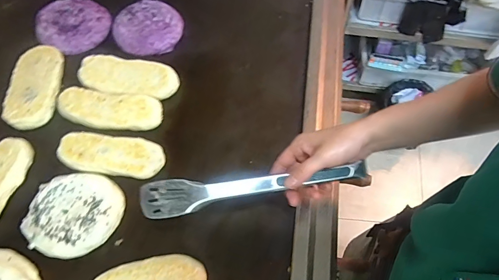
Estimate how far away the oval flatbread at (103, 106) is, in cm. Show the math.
Endpoints: (57, 104), (163, 117)
True size ≈ 16.7 cm
Size in the image = √((163 − 57)² + (117 − 104)²) = 107 px
Focal length ≈ 350 px
Distance = focal length × true size / size in the image = 350 × 16.7 / 107 = 54.6 cm
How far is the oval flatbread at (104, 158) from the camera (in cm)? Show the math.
Endpoints: (57, 148), (166, 162)
True size ≈ 16.4 cm
Size in the image = √((166 − 57)² + (162 − 148)²) = 110 px
Distance = focal length × true size / size in the image = 350 × 16.4 / 110 = 52.2 cm
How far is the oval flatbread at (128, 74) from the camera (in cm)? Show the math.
Endpoints: (78, 70), (179, 84)
True size ≈ 16.8 cm
Size in the image = √((179 − 78)² + (84 − 70)²) = 102 px
Distance = focal length × true size / size in the image = 350 × 16.8 / 102 = 57.6 cm
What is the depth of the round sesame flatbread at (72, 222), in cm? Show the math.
Endpoints: (23, 218), (122, 218)
True size ≈ 13.9 cm
Size in the image = 122 − 23 = 99 px
Distance = focal length × true size / size in the image = 350 × 13.9 / 99 = 49.1 cm
